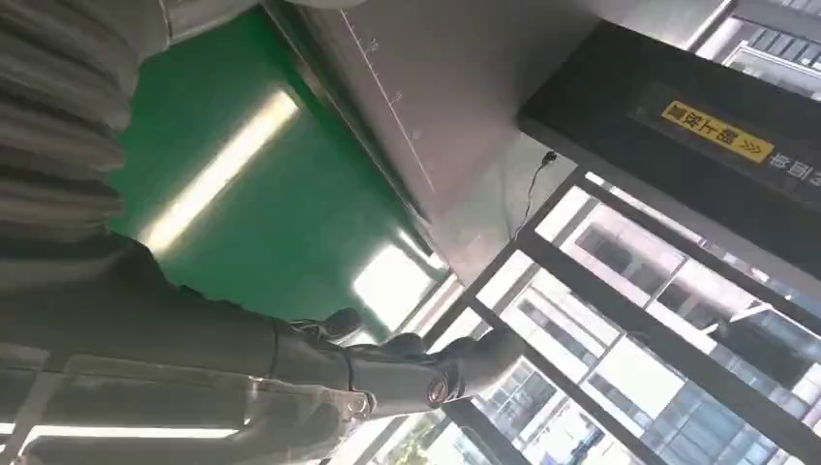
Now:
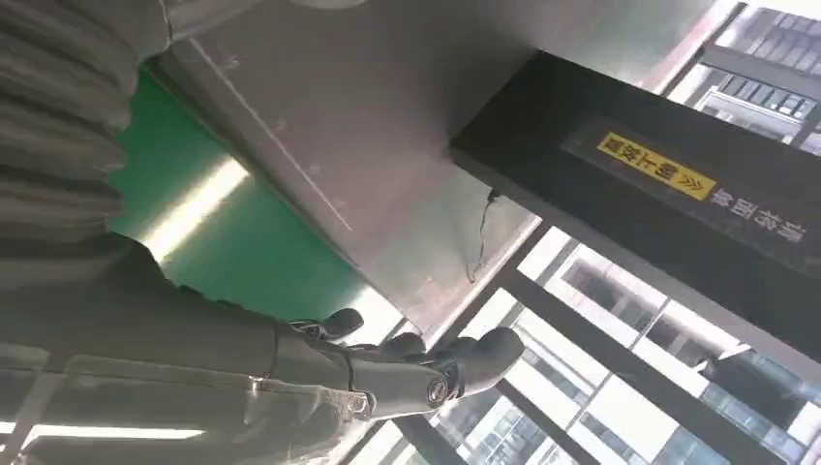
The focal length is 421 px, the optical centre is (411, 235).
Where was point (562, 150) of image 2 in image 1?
[629, 117]
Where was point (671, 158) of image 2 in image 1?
[732, 124]
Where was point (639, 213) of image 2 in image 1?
[701, 175]
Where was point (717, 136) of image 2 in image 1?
[778, 104]
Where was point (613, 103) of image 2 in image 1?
[677, 72]
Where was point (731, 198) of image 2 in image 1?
[788, 160]
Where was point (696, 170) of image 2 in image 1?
[755, 135]
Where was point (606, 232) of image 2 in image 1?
[670, 192]
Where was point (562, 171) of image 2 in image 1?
[628, 137]
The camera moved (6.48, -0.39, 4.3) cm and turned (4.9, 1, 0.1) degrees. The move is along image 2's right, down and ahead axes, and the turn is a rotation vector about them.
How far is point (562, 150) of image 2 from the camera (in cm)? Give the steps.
Match in image 1: (629, 117)
Lens distortion: small
Corrected for the turn = (629, 117) rotated by (-4.9, -1, -0.1) degrees = (615, 155)
Shift in x = 615 - 562 = 53 px
Pixels from centre = 615 - 411 = 204 px
Depth = (focal length * move right - pixels from centre * move ahead) / shift = (421 * 6.48 - 204 * 4.3) / 53 = (2728.08 - 877.2) / 53 = 1850.88 / 53 = 34.9 cm
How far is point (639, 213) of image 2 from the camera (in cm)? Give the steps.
Match in image 1: (701, 175)
Lens distortion: small
Corrected for the turn = (701, 175) rotated by (-4.9, -1, -0.1) degrees = (688, 211)
Shift in x = 688 - 639 = 49 px
Pixels from centre = 688 - 411 = 277 px
Depth = (focal length * move right - pixels from centre * move ahead) / shift = (421 * 6.48 - 277 * 4.3) / 49 = (2728.08 - 1191.1) / 49 = 1536.98 / 49 = 31.4 cm
